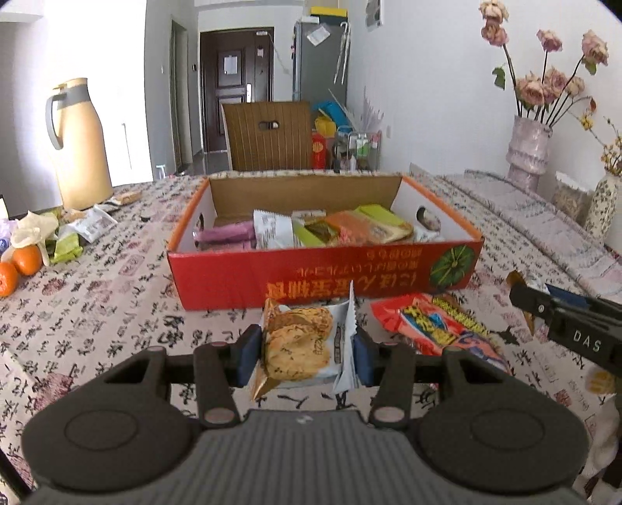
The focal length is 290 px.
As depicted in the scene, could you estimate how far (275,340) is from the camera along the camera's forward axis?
0.133m

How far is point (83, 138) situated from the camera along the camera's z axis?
17.93 inches

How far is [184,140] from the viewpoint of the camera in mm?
3469

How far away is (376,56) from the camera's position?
1.832 meters

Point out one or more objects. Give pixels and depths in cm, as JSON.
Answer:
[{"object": "biscuit packet", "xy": [299, 344], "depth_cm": 13.3}, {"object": "tan thermos jug", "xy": [79, 143], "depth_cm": 45.2}, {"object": "red cardboard box", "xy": [272, 272], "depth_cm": 25.9}, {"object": "tabletop", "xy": [116, 310], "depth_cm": 26.5}]

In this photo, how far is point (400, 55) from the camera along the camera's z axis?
4.812 feet

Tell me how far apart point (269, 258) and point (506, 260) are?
1.200 feet

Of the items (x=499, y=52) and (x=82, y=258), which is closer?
(x=82, y=258)

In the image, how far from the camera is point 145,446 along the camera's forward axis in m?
0.043

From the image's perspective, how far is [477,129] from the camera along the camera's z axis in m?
0.968

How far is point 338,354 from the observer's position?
134 mm

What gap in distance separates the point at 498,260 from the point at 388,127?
1764 millimetres

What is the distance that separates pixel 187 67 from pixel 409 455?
14.634 ft

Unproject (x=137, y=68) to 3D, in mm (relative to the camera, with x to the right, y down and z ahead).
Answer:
(-1541, -1753, 1884)

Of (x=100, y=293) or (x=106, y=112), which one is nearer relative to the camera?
(x=100, y=293)

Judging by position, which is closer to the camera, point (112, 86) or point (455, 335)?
point (455, 335)

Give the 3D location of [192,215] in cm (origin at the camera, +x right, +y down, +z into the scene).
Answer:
(-13.3, -5.2, 32.1)

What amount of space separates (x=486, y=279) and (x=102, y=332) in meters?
0.458
